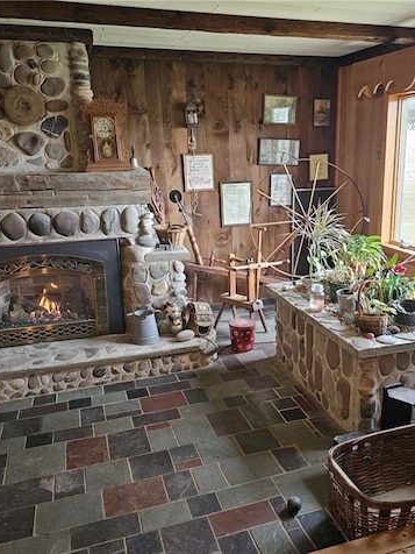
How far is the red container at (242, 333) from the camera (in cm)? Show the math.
Endpoints: (241, 317), (241, 353)
Real size ≈ 28.7 cm
Apparent size = 353 - 317 = 36 px
Focal length ≈ 490 px
Distance from the camera = focal length · real size / apparent size = 490 · 28.7 / 36 = 390.6 cm
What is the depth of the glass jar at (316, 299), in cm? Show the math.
Endpoints: (317, 282), (316, 312)
Real size ≈ 19.5 cm
Apparent size = √((317 - 316)² + (312 - 282)²) = 30 px
Distance from the camera = focal length · real size / apparent size = 490 · 19.5 / 30 = 318.5 cm
